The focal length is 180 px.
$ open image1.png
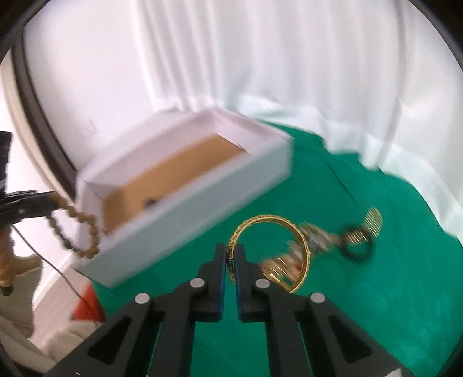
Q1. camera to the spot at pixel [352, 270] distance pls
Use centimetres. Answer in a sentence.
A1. The depth at the spot at pixel [352, 270] is 23.0 cm.

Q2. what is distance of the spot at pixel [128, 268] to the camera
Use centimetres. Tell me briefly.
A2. The depth of the spot at pixel [128, 268] is 28.1 cm.

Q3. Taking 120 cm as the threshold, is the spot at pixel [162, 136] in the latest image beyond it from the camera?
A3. No

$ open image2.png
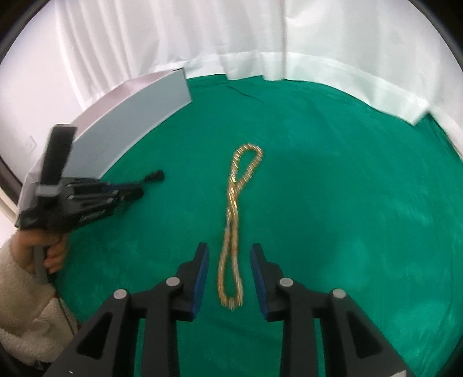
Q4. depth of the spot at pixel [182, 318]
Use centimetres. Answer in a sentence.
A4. The spot at pixel [182, 318] appears at a camera distance of 6.5 cm.

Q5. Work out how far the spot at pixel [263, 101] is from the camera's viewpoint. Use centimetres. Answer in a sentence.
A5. The camera sees the spot at pixel [263, 101] at a depth of 35.0 cm.

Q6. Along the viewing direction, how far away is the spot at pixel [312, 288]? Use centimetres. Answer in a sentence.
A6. The spot at pixel [312, 288] appears at a camera distance of 14.1 cm.

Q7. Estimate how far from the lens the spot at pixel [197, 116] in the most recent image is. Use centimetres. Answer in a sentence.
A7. The range from the camera to the spot at pixel [197, 116] in the most recent image is 35.3 cm.

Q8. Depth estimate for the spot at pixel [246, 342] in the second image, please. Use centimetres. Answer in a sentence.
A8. The camera sees the spot at pixel [246, 342] in the second image at a depth of 12.3 cm.

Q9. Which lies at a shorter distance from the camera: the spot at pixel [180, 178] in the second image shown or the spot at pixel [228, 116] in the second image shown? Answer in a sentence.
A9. Checking the spot at pixel [180, 178] in the second image shown against the spot at pixel [228, 116] in the second image shown, the one with less depth is the spot at pixel [180, 178] in the second image shown.

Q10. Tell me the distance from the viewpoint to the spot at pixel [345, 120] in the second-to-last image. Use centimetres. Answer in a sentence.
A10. The photo places the spot at pixel [345, 120] in the second-to-last image at a depth of 36.7 cm.

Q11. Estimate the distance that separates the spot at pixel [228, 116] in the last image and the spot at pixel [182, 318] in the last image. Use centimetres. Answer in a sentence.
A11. The distance of the spot at pixel [228, 116] in the last image from the spot at pixel [182, 318] in the last image is about 34.5 cm.

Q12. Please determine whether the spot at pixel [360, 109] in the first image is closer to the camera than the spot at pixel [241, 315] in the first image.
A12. No

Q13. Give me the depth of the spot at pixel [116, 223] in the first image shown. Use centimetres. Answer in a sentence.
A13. Relative to the camera, the spot at pixel [116, 223] in the first image shown sits at a depth of 38.5 cm.

